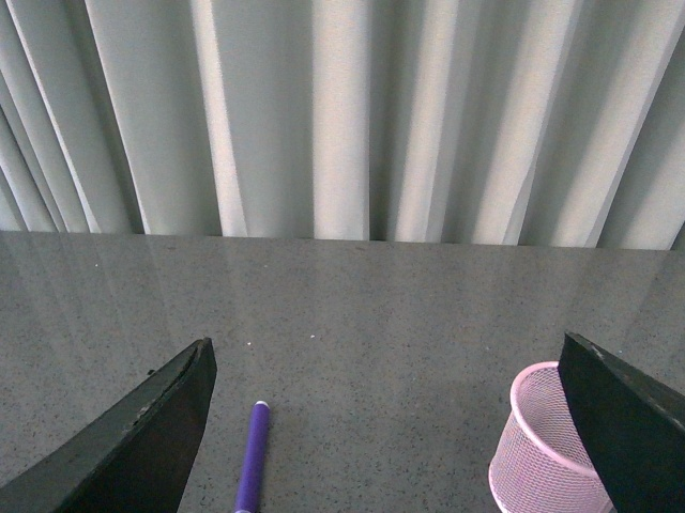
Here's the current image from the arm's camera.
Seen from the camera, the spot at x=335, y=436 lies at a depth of 37.5 centimetres.
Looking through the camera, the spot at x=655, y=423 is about 7.3 centimetres away.
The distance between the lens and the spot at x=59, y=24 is 52.7 centimetres.
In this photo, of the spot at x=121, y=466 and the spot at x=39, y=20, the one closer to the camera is the spot at x=121, y=466.
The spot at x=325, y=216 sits 65.6 centimetres from the camera.
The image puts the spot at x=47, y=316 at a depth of 50.6 centimetres.
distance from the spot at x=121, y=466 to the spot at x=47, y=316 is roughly 54.6 centimetres
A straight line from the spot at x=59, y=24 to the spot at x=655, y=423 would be 69.0 centimetres long.
